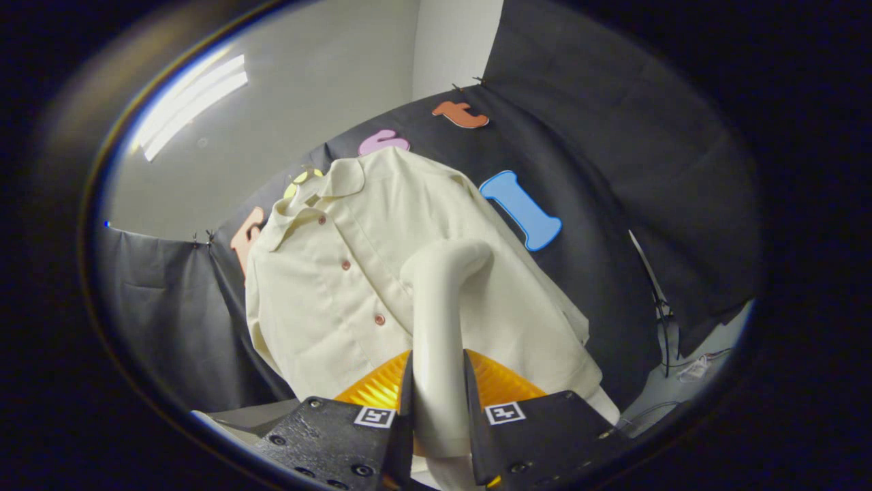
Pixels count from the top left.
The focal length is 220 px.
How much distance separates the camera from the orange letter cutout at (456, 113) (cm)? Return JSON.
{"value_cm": 83.3}
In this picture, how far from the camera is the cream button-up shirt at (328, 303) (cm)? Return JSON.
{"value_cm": 27.2}
